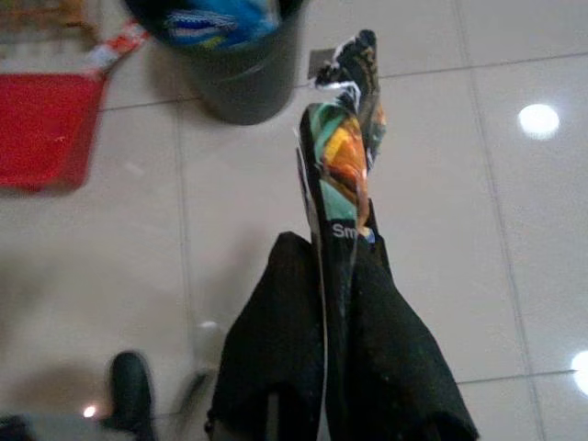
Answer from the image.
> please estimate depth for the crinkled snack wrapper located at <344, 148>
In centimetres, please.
9.4 cm.
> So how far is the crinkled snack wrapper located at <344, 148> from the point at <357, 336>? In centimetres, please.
4.8 cm.
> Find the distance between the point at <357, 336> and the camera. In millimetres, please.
64 mm.
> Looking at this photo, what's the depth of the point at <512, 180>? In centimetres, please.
67.4 cm.
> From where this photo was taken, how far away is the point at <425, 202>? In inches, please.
26.3 in.
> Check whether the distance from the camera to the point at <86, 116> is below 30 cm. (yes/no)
No.
